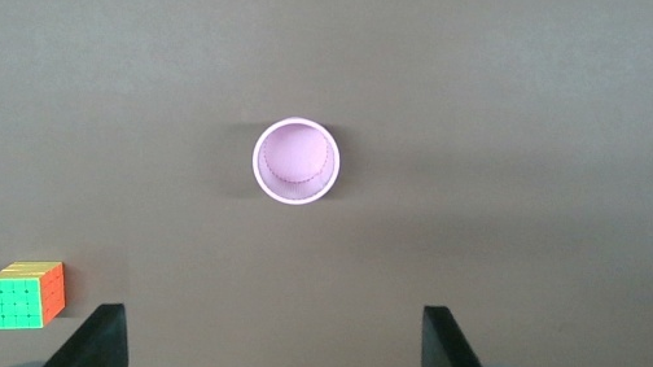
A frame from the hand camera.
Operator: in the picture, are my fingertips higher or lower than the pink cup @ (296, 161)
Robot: lower
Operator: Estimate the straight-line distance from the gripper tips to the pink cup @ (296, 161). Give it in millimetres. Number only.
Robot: 447
